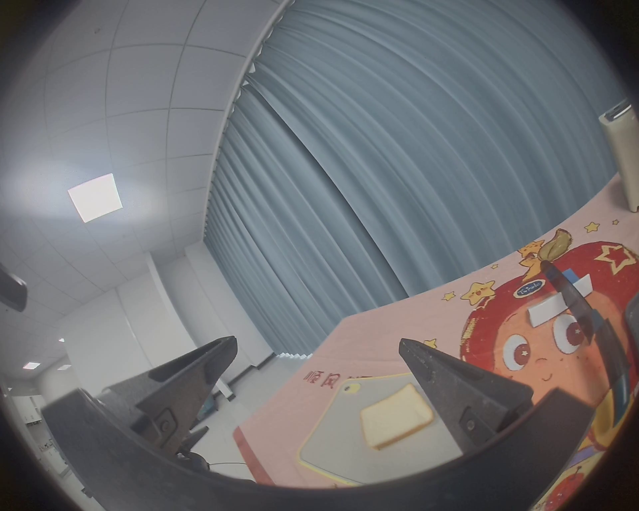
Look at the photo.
The camera's distance to the surface at (290, 272) comes out to 1704 millimetres.
Of the surface at (398, 214) and the surface at (420, 172), the more distant from the viewpoint is the surface at (398, 214).
The nearer to the camera, of the surface at (266, 277) and the surface at (214, 271), is the surface at (266, 277).
Depth-wise, of the surface at (215, 378) and the surface at (356, 130), the nearer is the surface at (215, 378).
The segment joining the surface at (356, 130) and the surface at (215, 378) has a length of 1157 millimetres.
